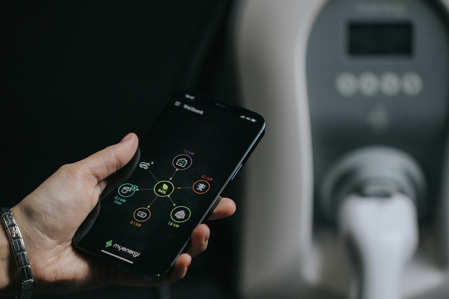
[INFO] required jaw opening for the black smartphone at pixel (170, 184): 6.8 cm
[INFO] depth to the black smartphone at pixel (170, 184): 75.6 cm
